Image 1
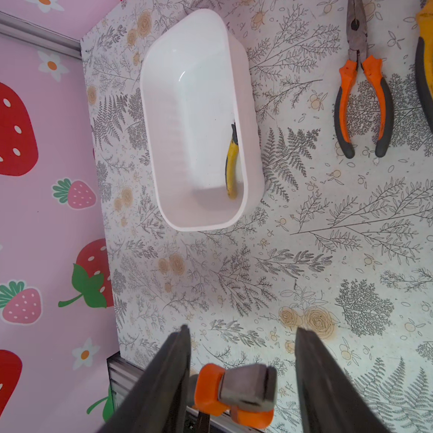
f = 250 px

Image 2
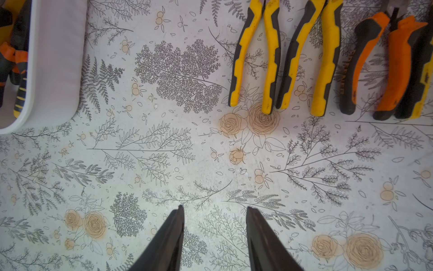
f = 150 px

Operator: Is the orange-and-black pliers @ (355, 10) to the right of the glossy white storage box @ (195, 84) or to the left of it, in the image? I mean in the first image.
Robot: right
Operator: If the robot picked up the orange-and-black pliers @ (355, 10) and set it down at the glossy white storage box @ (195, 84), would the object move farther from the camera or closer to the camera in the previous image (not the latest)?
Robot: farther
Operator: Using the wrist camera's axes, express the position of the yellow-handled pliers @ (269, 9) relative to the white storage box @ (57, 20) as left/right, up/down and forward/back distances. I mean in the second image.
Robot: right 25.4 cm / up 0.4 cm / back 1.0 cm
